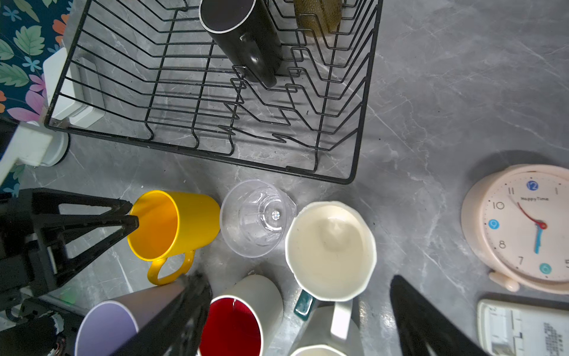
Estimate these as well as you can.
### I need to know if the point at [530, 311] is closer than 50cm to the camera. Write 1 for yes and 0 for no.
1

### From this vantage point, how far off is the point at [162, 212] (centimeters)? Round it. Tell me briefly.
The point at [162, 212] has a depth from the camera of 30cm.

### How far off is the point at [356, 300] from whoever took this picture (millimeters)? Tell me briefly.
The point at [356, 300] sits 272mm from the camera.

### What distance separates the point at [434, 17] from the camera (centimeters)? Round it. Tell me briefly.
The point at [434, 17] sits 31cm from the camera.

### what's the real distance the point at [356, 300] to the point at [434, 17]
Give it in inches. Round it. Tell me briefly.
Between the point at [356, 300] and the point at [434, 17], the distance is 16in.

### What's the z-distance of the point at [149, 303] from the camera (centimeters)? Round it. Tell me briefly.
In camera coordinates, the point at [149, 303] has a depth of 22cm.

